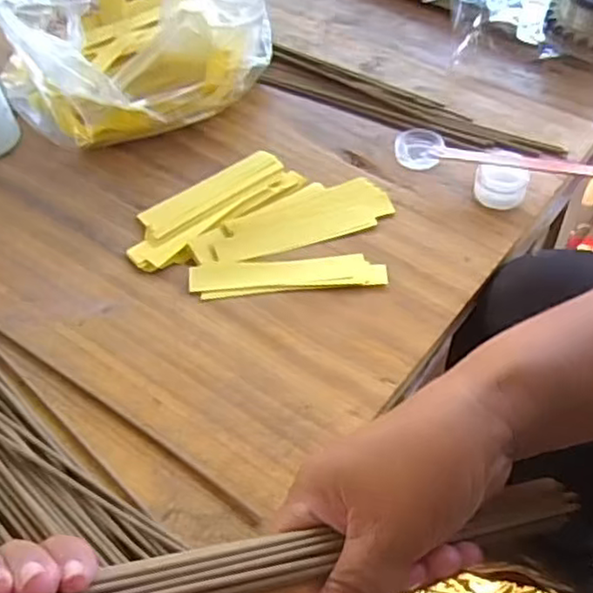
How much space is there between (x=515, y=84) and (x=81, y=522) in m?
0.478

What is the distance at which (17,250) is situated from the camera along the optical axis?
0.493 meters

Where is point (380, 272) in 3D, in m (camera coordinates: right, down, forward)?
(0.057, -0.015, 0.455)

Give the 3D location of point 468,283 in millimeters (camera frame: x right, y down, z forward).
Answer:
(116, -8, 447)

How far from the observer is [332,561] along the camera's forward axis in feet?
0.814

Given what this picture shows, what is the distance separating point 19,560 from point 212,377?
0.200m

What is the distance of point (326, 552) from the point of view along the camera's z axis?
0.250 meters

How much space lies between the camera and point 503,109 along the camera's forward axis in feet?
1.811

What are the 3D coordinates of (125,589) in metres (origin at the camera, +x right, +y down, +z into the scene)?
(-0.059, 0.102, 0.226)

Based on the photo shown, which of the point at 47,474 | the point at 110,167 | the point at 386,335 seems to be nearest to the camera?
the point at 47,474

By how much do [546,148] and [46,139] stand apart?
395 millimetres

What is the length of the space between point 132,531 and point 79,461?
0.059 meters

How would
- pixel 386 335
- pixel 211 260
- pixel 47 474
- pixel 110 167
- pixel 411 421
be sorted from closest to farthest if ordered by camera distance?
pixel 411 421, pixel 47 474, pixel 386 335, pixel 211 260, pixel 110 167

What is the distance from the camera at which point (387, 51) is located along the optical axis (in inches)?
23.97

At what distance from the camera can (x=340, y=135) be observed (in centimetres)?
54.7

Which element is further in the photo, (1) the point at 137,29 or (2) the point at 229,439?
(1) the point at 137,29

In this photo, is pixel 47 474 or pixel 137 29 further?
pixel 137 29

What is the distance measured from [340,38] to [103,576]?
528mm

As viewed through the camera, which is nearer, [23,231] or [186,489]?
[186,489]

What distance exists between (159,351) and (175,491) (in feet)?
0.319

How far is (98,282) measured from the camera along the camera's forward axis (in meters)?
0.468

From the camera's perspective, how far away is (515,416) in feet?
0.822

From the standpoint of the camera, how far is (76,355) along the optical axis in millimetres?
429
